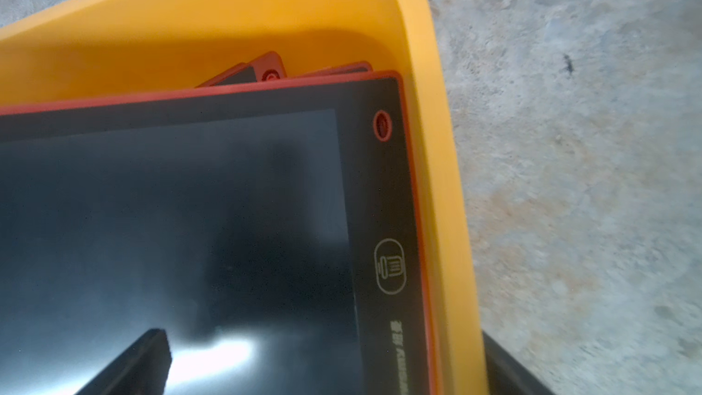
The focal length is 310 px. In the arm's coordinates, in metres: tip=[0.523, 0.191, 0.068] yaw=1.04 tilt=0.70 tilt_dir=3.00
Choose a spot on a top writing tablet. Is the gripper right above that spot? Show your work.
Top writing tablet: pixel (134, 228)
Where the gripper would land: (360, 304)
Gap right in the image ≈ -0.060 m
Gap up in the image ≈ 0.033 m
Image right, in the arm's axes = (cos(yaw), sin(yaw)) = (cos(1.04), sin(1.04)) = (0.506, 0.862)
Image up, in the arm's axes = (-sin(yaw), cos(yaw)) = (-0.862, 0.506)
Move = gap right × image right + gap up × image up = -0.060 × (0.506, 0.862) + 0.033 × (-0.862, 0.506) = (-0.059, -0.035) m
New position = tip + move = (0.523, 0.191) + (-0.059, -0.035) = (0.464, 0.156) m
Length of the move = √((-0.059)² + (-0.035)²) = 0.069 m
Lined up (within 0.02 m)? 0.069 ≥ 0.02, so no
